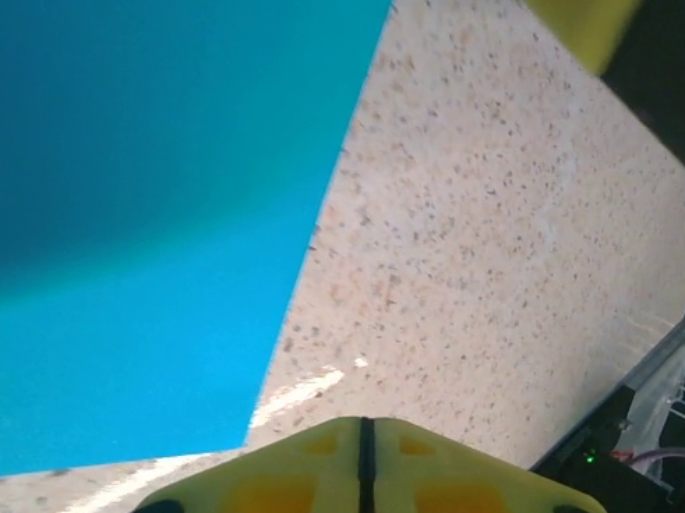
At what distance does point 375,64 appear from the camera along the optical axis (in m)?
0.140

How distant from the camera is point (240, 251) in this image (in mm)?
135

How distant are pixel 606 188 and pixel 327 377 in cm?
18.8

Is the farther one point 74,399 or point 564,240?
point 564,240

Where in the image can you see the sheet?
(96, 188)

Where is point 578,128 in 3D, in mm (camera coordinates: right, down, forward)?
(102, -55, 230)

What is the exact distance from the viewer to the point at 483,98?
0.578ft

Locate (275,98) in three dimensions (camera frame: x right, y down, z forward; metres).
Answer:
(-0.015, -0.036, 0.124)

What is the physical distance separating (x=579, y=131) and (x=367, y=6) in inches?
5.49

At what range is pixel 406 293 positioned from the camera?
18.9 cm

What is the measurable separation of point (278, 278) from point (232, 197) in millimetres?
29

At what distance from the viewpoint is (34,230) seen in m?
0.101

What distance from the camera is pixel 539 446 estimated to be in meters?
0.361

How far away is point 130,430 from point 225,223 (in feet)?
0.181

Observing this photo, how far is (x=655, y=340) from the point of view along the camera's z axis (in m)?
0.484

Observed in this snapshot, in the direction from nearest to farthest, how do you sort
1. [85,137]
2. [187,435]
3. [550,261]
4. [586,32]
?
[586,32], [85,137], [187,435], [550,261]

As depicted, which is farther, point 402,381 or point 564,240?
point 564,240

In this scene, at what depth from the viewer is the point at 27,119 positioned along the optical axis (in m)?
0.093
